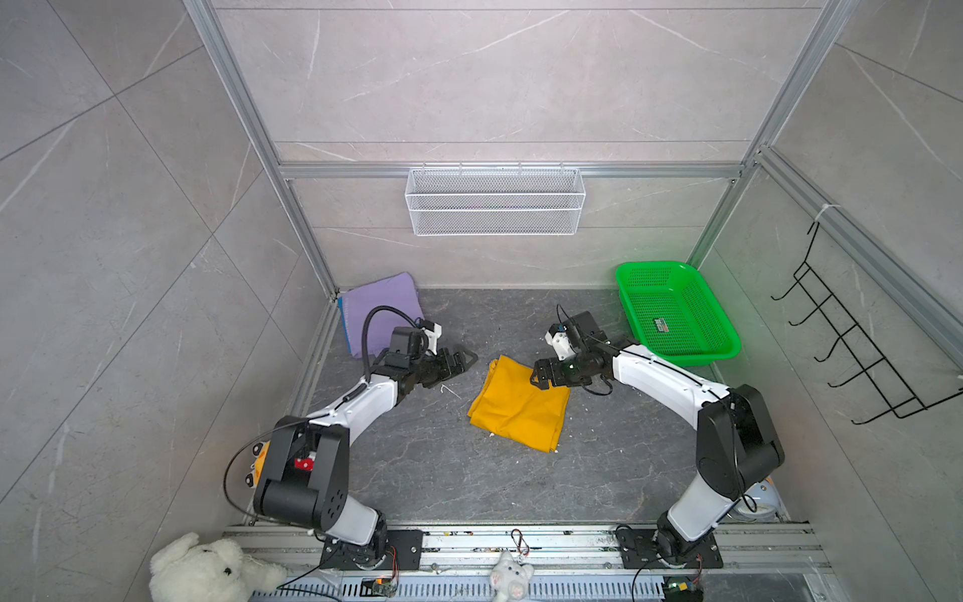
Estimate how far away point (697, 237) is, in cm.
111.5
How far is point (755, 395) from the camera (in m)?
0.487
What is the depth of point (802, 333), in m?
0.803
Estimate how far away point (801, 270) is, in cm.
79.2
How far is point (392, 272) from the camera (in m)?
1.209
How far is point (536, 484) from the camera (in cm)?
83.7
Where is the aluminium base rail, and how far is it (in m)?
(446, 549), 0.766 m
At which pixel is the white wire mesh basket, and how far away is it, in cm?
(433, 209), 89.8 cm
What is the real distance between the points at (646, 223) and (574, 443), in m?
0.668
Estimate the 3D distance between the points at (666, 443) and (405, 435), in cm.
64.5
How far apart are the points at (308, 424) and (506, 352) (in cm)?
65.6
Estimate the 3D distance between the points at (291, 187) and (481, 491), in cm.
91.1
